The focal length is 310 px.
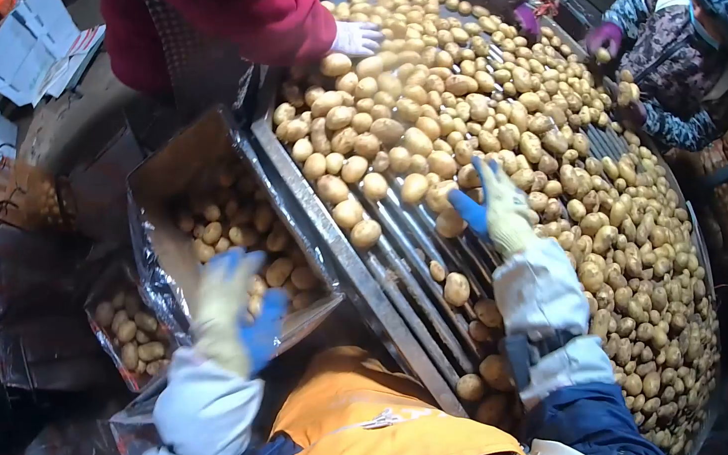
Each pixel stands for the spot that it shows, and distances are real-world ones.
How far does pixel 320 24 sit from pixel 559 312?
55.5 centimetres

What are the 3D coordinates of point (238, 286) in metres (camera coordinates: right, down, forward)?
(-0.143, 0.068, 0.325)

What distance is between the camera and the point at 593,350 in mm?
262

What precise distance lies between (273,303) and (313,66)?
464 mm

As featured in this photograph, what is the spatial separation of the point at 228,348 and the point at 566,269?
0.411 meters

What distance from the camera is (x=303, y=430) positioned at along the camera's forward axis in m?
0.320

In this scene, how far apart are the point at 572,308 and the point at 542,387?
102 millimetres

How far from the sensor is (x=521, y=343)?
327 millimetres

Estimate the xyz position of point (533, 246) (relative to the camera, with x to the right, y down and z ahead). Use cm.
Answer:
(21.5, 2.5, 34.5)

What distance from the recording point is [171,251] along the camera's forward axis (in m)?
0.502

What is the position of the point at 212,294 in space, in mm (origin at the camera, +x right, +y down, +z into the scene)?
(-175, 80, 320)

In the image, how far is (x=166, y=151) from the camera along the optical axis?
582 mm

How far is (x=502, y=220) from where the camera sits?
1.290 ft

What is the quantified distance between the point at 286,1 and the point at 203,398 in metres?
0.535

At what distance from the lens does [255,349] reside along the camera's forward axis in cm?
30.1

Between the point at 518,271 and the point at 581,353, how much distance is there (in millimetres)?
133

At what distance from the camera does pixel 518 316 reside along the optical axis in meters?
0.341

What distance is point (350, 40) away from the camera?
1.736 feet
